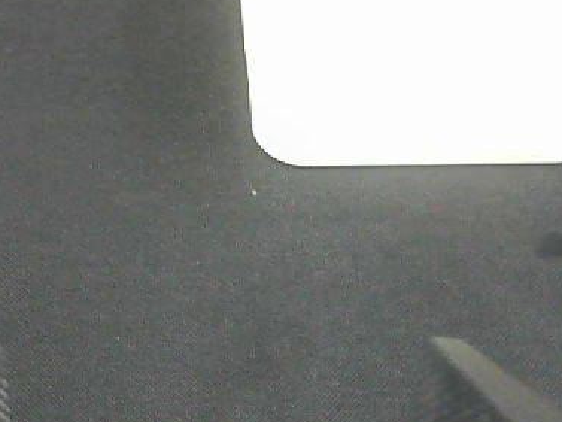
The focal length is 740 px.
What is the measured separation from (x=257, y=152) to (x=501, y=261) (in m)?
0.16

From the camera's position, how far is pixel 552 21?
14.80 inches

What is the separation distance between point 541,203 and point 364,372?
16.3 centimetres

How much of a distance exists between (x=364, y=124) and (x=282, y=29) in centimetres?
8.6

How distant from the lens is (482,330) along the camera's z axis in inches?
16.06

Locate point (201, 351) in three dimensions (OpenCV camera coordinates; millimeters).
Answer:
(-41, 73, 387)

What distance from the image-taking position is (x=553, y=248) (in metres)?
0.45

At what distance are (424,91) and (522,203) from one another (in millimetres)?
103

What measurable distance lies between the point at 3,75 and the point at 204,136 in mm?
153

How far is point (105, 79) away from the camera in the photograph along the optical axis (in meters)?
0.51

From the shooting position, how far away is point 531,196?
0.47 m

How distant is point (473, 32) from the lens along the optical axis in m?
0.38

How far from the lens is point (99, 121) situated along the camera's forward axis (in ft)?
1.60

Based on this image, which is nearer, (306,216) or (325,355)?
(325,355)

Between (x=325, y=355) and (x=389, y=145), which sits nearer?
(x=325, y=355)

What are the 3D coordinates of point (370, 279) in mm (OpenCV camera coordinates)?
(49, 38, 424)

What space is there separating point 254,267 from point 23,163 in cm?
16.4

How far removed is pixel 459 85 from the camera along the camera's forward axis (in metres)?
0.41

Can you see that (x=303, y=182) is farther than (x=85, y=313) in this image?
Yes

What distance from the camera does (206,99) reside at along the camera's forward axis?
508mm

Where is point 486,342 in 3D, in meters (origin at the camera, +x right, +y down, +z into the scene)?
(0.106, 0.068, 0.404)
